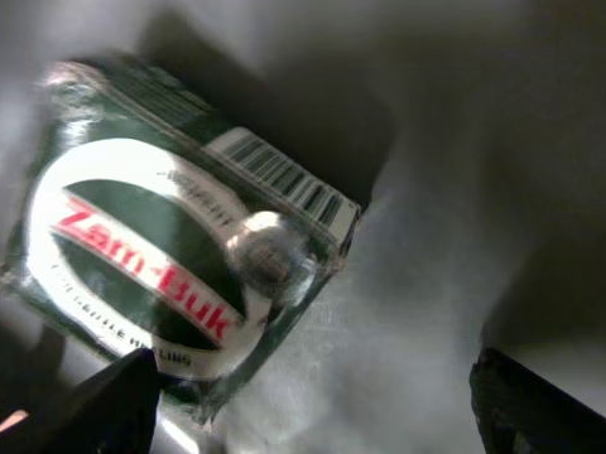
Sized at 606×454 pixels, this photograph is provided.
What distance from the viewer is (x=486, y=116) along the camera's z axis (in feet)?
0.261

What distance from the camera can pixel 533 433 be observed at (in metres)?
0.065

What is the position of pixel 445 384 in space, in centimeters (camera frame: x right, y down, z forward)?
(3.7, 4.1, 10.5)

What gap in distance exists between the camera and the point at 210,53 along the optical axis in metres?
0.088

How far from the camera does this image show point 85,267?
8.6 cm

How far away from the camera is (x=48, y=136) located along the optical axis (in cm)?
8.0

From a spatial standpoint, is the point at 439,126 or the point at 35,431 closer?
the point at 35,431

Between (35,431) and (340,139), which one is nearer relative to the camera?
(35,431)

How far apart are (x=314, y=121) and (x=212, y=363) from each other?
0.184 ft

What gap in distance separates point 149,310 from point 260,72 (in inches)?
2.17

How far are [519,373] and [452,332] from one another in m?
0.020

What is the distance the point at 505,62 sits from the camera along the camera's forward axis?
75 millimetres

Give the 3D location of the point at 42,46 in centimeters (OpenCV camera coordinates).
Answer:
(-6.0, -4.2, 9.4)

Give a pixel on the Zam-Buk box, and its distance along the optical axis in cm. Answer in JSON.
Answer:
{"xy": [177, 273], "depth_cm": 8.0}

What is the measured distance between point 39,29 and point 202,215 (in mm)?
61

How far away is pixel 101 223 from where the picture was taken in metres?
0.081

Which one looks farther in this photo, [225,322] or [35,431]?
[225,322]

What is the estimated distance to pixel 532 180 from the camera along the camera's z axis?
82mm
